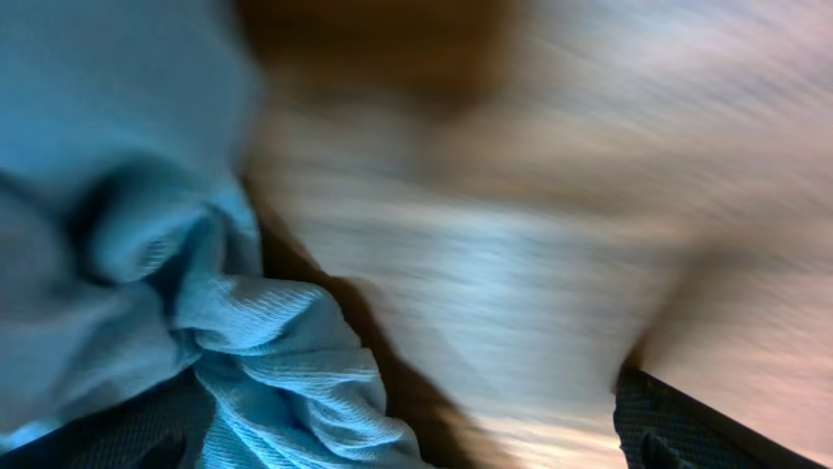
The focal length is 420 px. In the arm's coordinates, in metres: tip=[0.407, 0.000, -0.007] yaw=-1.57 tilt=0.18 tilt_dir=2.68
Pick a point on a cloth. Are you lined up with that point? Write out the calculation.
Cloth: pixel (139, 300)
Where the gripper would land: (415, 370)
Offset right in the image ≈ -0.049 m
Offset up in the image ≈ 0.029 m
Image right, in the arm's axes = (cos(yaw), sin(yaw)) = (cos(-1.57), sin(-1.57)) = (0.001, -1.000)
Image up, in the arm's axes = (-sin(yaw), cos(yaw)) = (1.000, 0.001)
Move = offset right × image right + offset up × image up = -0.049 × (0.001, -1.000) + 0.029 × (1.000, 0.001) = (0.029, 0.049) m
Target = tip + move = (0.407, 0.000) + (0.029, 0.049) = (0.436, 0.049) m
Distance to move = √(0.029² + 0.049²) = 0.057 m
Lined up (within 0.02 m)? 0.057 ≥ 0.02, so no
